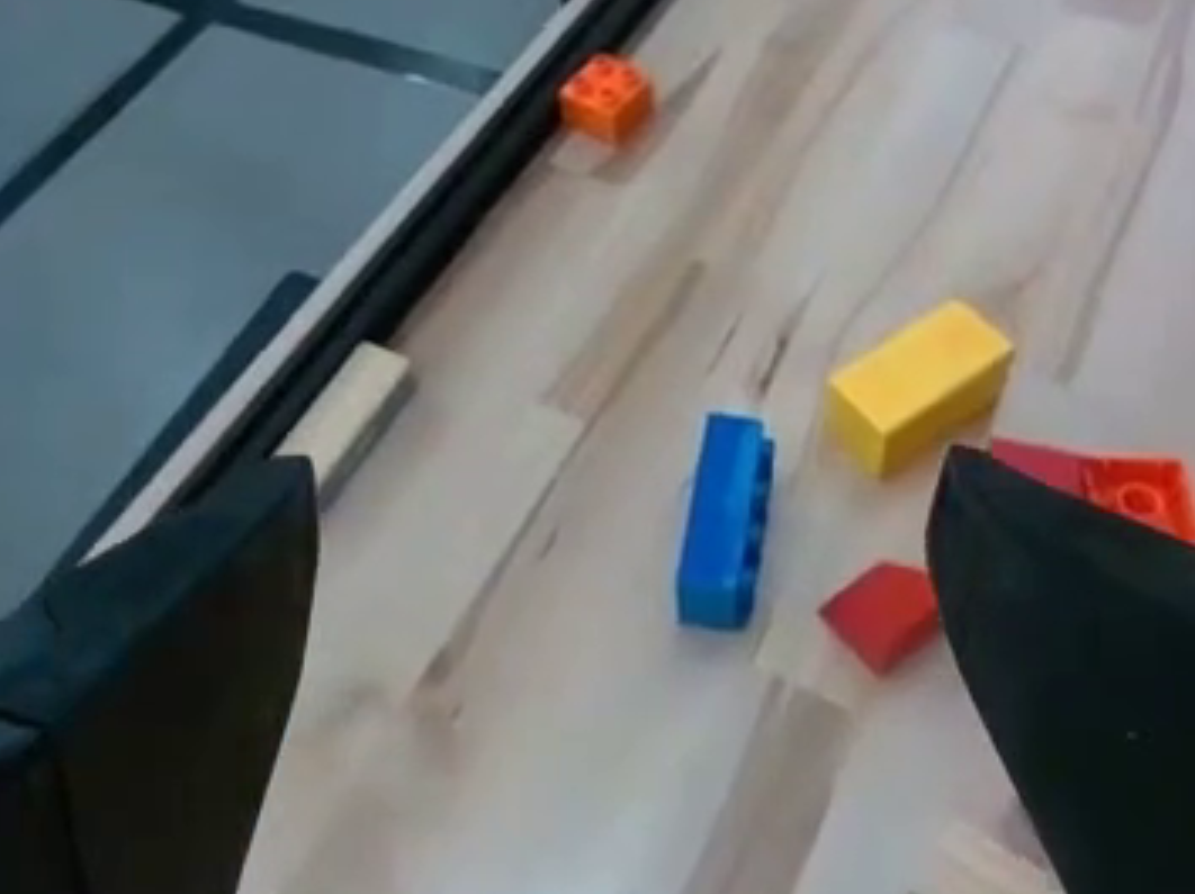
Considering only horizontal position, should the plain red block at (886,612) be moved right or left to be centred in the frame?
left
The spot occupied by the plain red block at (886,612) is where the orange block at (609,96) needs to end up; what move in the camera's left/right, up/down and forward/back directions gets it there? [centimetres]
right by 7.5cm, down by 19.7cm and back by 16.0cm
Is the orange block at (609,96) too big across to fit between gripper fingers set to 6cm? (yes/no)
no
